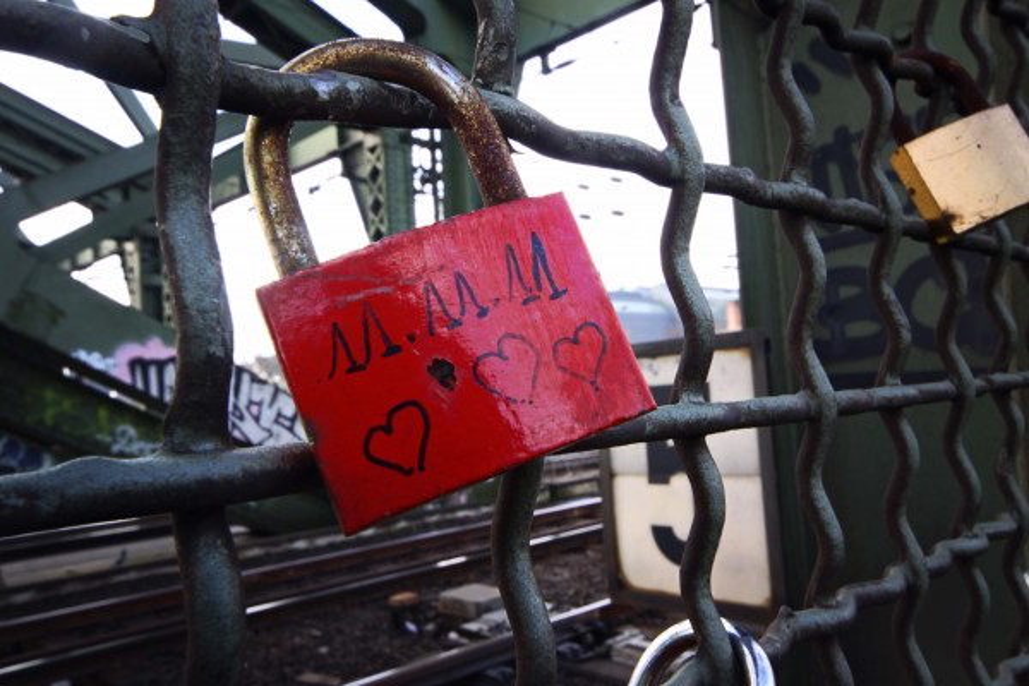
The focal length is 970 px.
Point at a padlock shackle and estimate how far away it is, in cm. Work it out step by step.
Pixel: (385, 69)
Opposite edges: (247, 182), (481, 96)
Size in the image = sqrt((481 - 247)**2 + (182 - 96)**2) = 249 px
Actual size ~ 3.8 cm
Depth = focal length * actual size / size in the image = 970 * 3.8 / 249 = 14.8 cm
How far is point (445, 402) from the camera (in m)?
0.133
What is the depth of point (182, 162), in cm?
13.7
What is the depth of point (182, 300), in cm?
13.7
